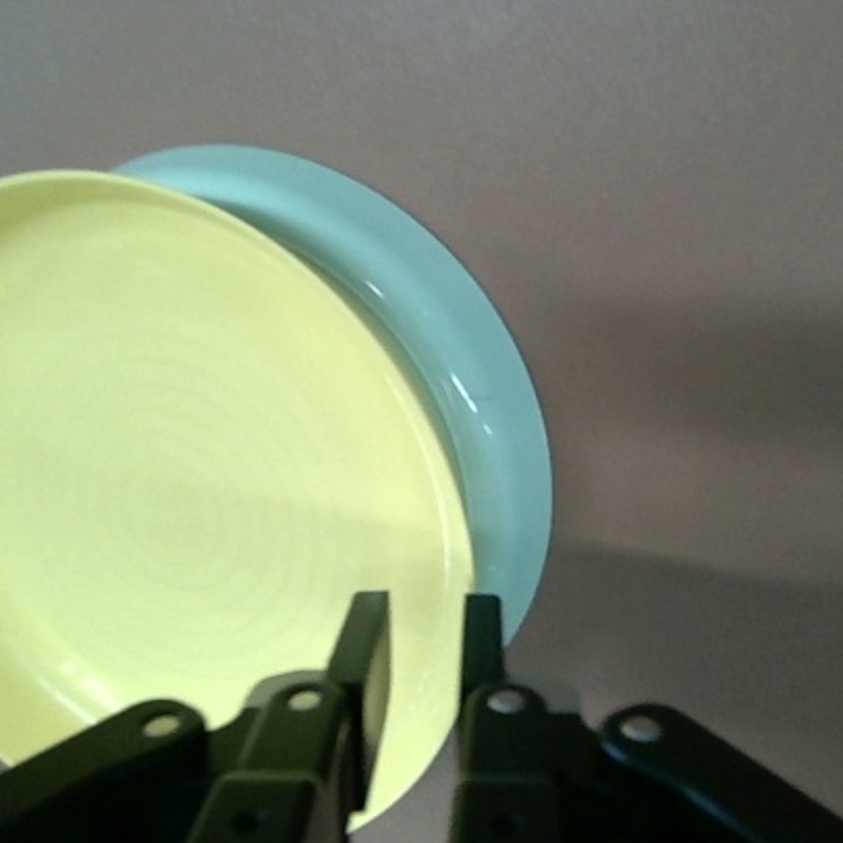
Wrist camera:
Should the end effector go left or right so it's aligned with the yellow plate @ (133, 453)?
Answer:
left
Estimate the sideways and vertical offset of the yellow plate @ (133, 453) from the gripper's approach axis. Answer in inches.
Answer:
3.5 to the left / 0.9 up
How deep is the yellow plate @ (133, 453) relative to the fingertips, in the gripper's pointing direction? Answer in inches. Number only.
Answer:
2.8
